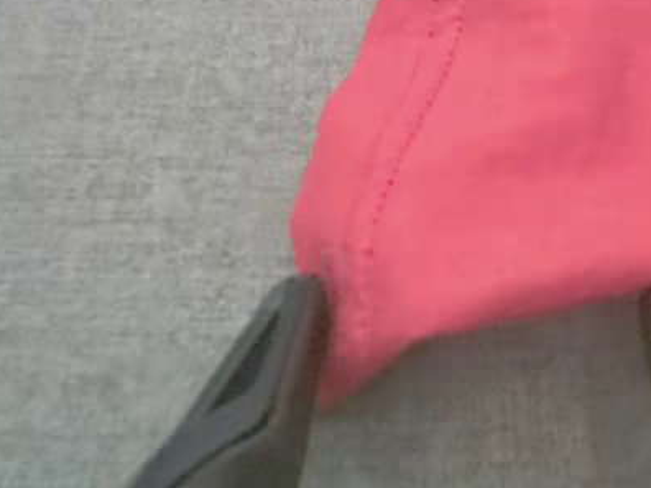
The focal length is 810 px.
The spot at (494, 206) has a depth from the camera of 4.1in.
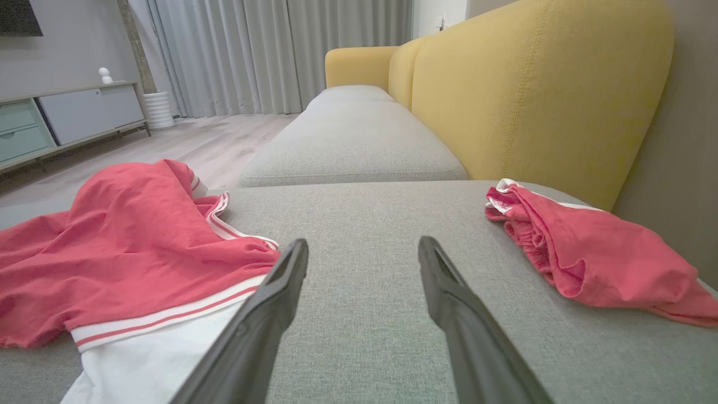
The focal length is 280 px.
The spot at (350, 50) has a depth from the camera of 99.4in.
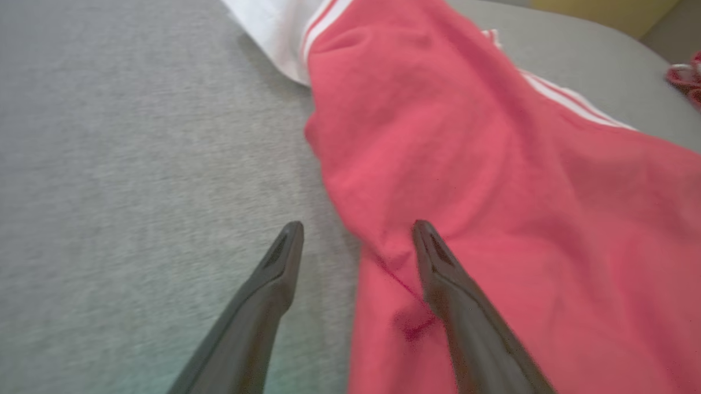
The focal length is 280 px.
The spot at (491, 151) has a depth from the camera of 5.6in.
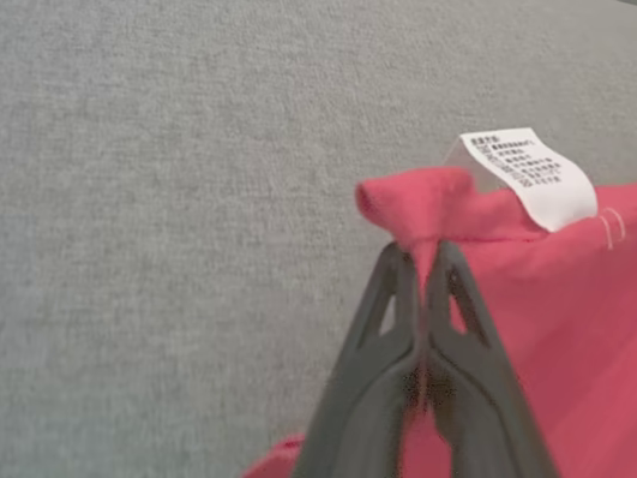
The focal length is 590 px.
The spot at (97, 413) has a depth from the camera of 5.8in.
